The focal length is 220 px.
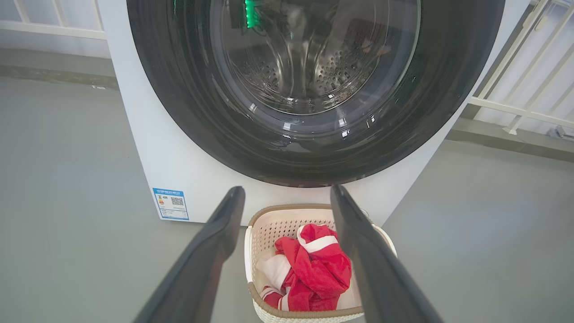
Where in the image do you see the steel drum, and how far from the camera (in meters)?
(309, 58), 0.351 meters

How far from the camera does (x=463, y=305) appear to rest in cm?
49.2

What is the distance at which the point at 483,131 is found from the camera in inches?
45.23

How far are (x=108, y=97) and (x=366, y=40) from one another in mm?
1174

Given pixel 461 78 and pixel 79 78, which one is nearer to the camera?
pixel 461 78

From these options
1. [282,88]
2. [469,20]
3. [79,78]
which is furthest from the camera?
[79,78]

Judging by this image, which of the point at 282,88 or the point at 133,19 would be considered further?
the point at 282,88

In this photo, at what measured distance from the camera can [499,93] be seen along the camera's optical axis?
1.143 meters

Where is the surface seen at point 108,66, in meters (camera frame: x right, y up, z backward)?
(-0.858, 0.430, -1.026)

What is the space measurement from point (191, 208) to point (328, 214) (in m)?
0.324

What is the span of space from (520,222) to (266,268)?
0.919 meters

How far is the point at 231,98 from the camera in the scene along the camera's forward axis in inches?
14.16

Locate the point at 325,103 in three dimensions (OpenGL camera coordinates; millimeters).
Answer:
(70, 93, -393)

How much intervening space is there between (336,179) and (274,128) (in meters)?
0.147

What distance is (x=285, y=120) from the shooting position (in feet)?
1.313

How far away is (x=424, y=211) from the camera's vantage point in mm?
726

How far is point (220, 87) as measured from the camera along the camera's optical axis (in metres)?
0.345

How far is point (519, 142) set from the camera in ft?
3.620
